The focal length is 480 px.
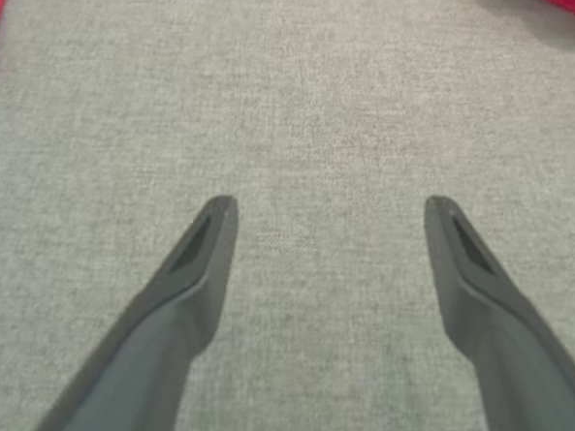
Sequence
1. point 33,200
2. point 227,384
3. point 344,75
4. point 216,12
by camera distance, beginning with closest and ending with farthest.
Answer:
1. point 227,384
2. point 33,200
3. point 344,75
4. point 216,12

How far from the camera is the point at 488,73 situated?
0.20m

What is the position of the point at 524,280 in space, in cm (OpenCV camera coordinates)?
(7.5, 2.1, 14.7)

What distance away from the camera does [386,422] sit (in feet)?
0.42

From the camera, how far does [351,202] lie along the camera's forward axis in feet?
0.52

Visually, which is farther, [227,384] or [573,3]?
[573,3]

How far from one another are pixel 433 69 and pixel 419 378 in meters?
0.13

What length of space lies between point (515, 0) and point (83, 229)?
232mm

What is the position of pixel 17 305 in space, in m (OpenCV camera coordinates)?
(-0.077, 0.026, 0.141)

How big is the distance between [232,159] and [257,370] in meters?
0.07

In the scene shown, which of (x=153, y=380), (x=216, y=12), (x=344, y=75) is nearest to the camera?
(x=153, y=380)

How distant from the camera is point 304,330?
0.456 ft

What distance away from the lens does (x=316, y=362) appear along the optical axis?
0.14m

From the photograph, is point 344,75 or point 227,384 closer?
point 227,384

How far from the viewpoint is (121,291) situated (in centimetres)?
14.4

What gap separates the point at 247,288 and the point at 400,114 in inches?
3.59

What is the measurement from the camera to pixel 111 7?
0.22 meters

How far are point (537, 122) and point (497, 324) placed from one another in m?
0.14

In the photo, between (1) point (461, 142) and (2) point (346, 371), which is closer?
(2) point (346, 371)

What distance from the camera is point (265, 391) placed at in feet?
0.43

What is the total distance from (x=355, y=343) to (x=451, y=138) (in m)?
0.09

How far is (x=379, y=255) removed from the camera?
150 mm

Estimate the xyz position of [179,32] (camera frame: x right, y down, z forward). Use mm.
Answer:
(-47, -82, 208)
